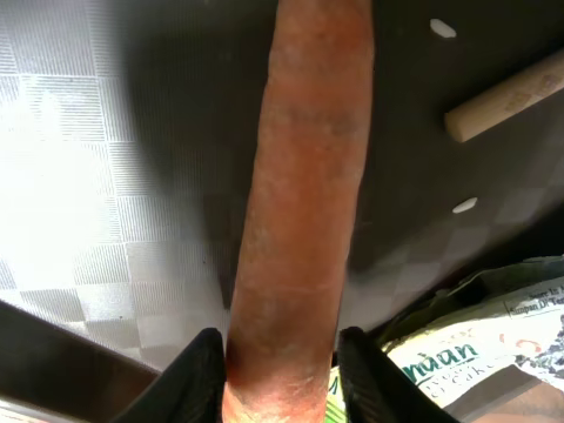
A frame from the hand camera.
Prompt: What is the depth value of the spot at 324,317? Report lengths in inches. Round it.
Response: 3 inches

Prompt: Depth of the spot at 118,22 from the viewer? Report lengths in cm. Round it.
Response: 7 centimeters

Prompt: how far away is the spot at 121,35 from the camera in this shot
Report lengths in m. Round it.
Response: 0.07 meters

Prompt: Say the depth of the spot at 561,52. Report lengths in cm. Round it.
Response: 8 centimeters

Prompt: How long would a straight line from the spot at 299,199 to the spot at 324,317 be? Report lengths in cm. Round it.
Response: 3 centimeters

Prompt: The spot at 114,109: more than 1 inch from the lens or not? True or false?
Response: true

